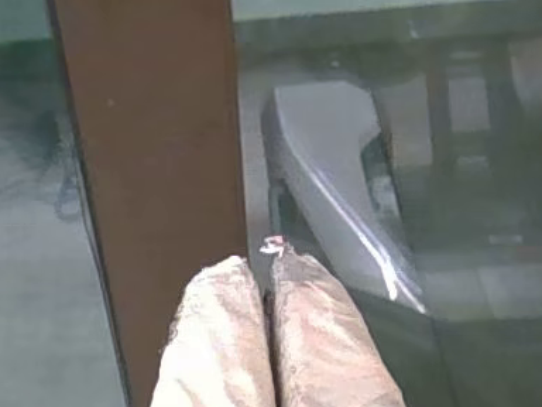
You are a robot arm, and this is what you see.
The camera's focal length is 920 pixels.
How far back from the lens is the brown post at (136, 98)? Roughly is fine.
47 centimeters.
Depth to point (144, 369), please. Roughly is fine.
59 centimeters.
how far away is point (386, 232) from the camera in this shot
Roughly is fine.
60 centimeters.
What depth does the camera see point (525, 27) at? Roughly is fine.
52 centimeters.
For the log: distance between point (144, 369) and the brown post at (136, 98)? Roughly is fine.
20 centimeters.
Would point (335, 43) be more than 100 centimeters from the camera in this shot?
No.
